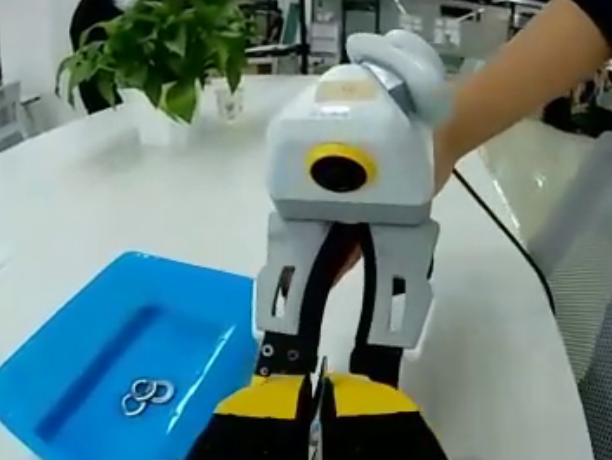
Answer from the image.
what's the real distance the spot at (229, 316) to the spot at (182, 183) about 319 millimeters
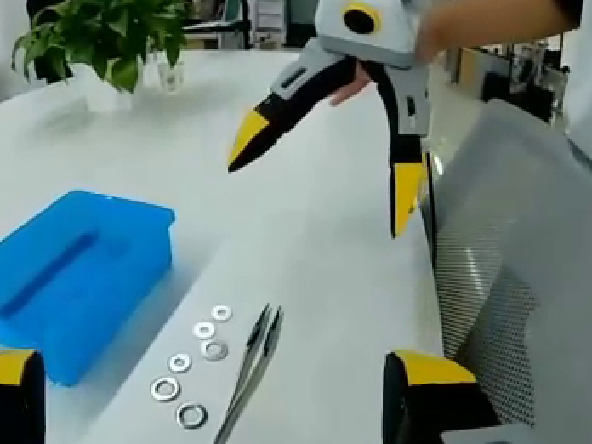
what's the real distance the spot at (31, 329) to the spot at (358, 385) about 244 millimeters
